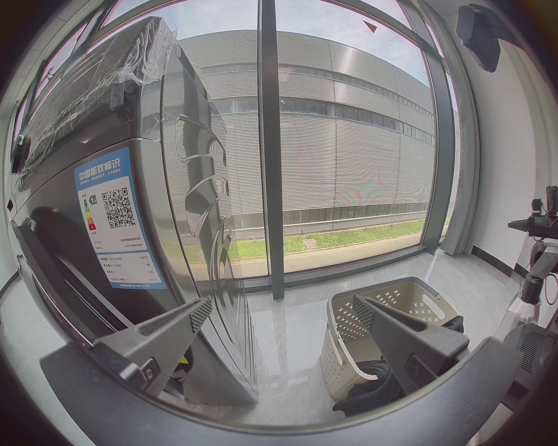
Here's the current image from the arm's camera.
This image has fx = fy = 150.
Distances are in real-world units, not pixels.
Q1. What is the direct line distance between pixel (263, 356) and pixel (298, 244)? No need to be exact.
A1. Close to 61 centimetres.

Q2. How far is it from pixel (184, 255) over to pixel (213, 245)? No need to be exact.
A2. I'd say 10 centimetres.

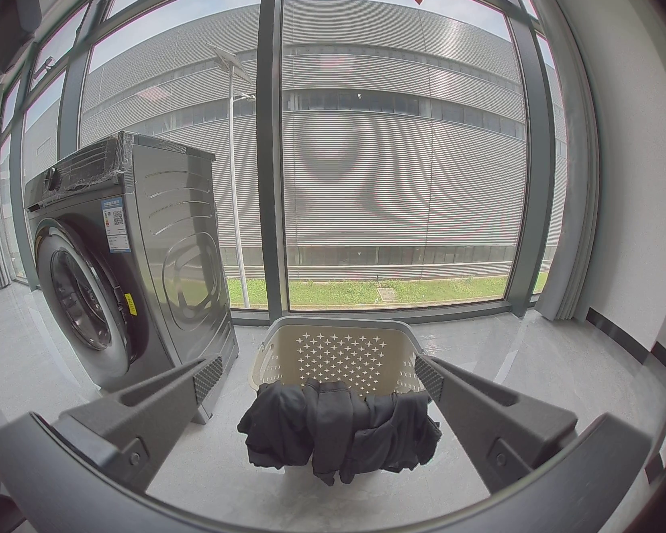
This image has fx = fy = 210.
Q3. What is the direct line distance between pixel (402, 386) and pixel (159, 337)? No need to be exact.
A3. Close to 62 centimetres.

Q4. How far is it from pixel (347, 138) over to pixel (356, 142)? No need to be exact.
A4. I'd say 4 centimetres.

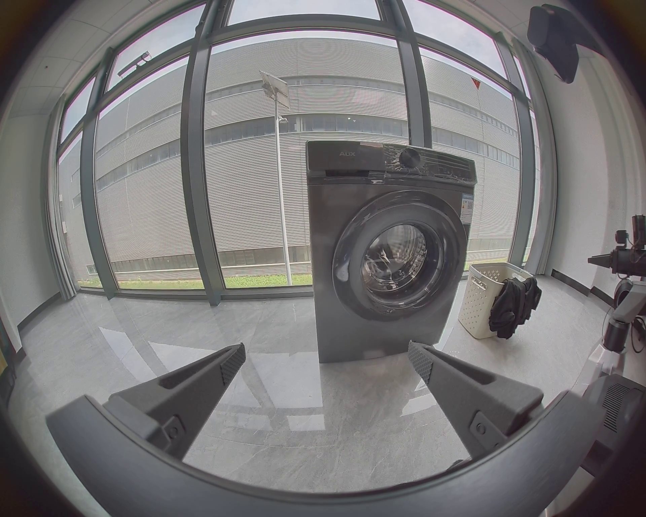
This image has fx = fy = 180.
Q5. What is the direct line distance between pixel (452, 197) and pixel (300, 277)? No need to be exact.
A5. Close to 105 centimetres.

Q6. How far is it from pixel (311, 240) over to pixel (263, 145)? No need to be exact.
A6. I'd say 88 centimetres.

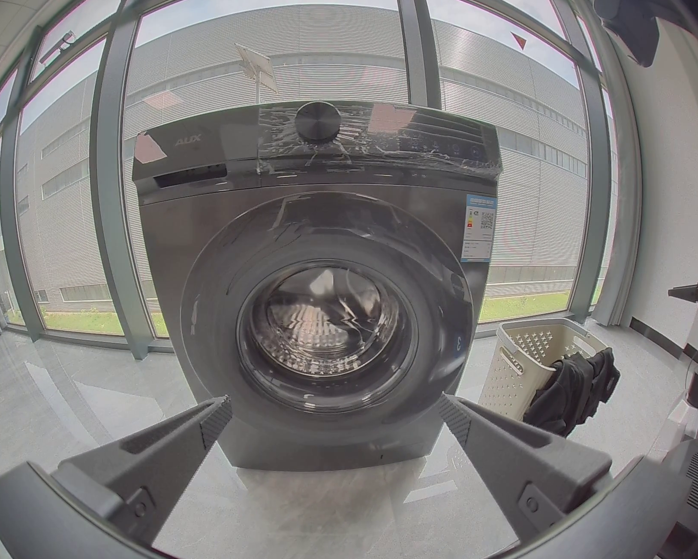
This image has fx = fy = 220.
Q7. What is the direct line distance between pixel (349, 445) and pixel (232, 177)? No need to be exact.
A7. Close to 60 centimetres.

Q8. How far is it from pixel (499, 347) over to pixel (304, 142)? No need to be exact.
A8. I'd say 74 centimetres.

